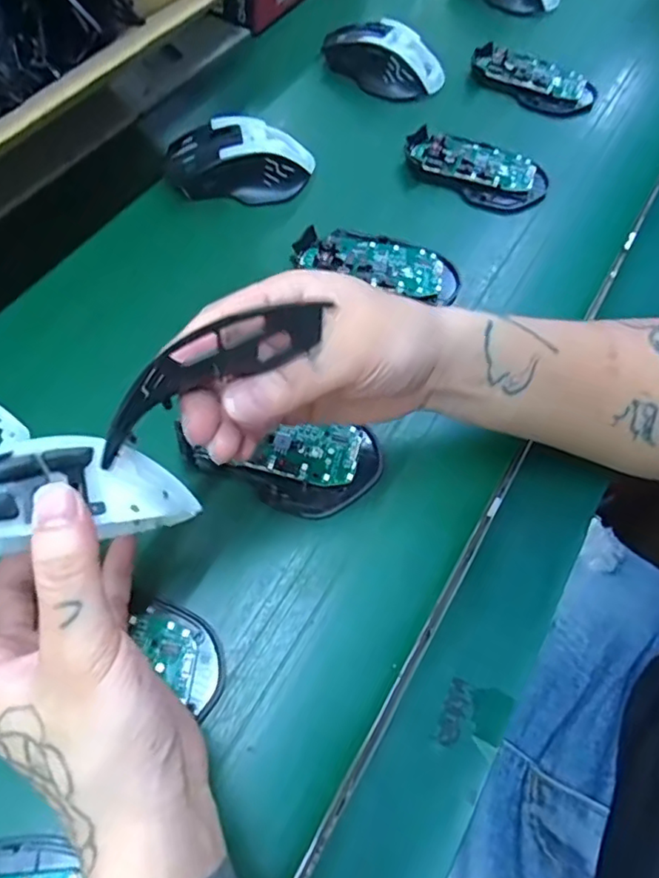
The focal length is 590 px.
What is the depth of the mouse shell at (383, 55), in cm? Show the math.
Opposite edges: (338, 28), (437, 92)
Physical size ≈ 10.8 cm
Size in the image = √((437 − 338)² + (92 − 28)²) = 118 px
Depth = focal length × physical size / size in the image = 590 × 10.8 / 118 = 54.0 cm
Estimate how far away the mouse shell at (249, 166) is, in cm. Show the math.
Opposite edges: (166, 152), (315, 167)
Physical size ≈ 11.6 cm
Size in the image = √((315 − 166)² + (167 − 152)²) = 150 px
Depth = focal length × physical size / size in the image = 590 × 11.6 / 150 = 45.6 cm
